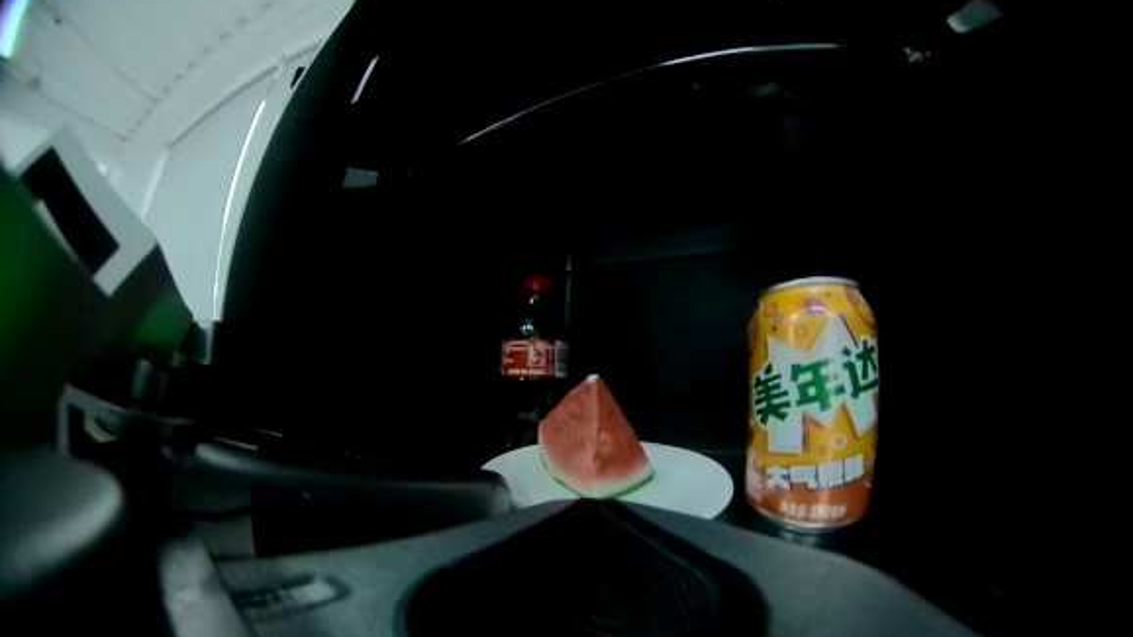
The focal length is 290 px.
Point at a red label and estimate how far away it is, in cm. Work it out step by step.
Location: (524, 357)
Opposite edges: (502, 358), (565, 358)
Size in pixels = 565 - 502 = 63 px
Physical size ~ 5.1 cm
Depth = focal length * physical size / size in pixels = 290 * 5.1 / 63 = 23.5 cm
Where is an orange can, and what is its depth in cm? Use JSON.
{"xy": [812, 330], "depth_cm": 10.7}
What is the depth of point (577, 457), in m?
0.152
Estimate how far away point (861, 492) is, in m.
0.094
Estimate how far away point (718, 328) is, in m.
0.288
